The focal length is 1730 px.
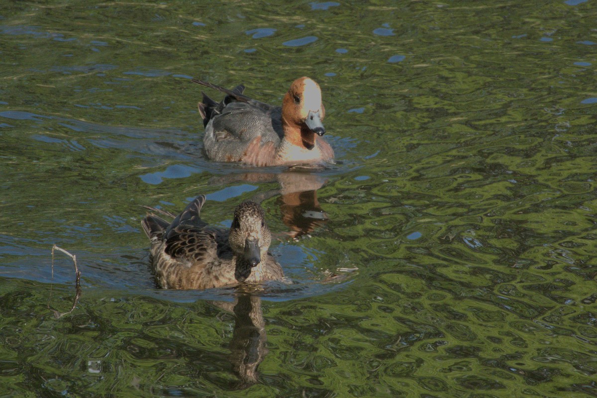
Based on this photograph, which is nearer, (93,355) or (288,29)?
(93,355)

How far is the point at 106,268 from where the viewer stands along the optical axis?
1478cm

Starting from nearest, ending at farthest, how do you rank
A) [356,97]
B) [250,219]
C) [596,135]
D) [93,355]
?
1. [93,355]
2. [250,219]
3. [596,135]
4. [356,97]

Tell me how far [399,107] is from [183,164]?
3.95 metres

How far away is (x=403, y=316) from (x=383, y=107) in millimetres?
11148

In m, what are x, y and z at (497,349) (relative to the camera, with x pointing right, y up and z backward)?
(1.40, -1.06, -12.10)

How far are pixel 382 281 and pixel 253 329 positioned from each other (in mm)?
1781

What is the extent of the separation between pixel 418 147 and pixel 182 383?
34.2 ft

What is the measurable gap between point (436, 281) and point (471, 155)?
6.15m

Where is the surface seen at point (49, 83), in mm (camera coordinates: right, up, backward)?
(-3586, 1666, -24859)

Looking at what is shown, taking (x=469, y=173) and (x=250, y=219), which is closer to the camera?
(x=250, y=219)

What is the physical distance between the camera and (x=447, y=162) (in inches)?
781

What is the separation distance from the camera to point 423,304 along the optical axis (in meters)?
13.4

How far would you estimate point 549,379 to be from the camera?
1144 cm

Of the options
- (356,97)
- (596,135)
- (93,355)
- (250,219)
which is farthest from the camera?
(356,97)

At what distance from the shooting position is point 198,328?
1268 cm

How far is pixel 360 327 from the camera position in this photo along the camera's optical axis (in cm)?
1279

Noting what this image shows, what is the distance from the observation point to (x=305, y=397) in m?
10.9

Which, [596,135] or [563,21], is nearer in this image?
[596,135]

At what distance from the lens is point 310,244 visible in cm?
1628

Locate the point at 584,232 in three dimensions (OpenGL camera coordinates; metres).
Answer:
(2.63, -0.31, -15.86)

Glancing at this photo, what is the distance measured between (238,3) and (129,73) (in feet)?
14.6

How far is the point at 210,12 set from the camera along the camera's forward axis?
29281 millimetres
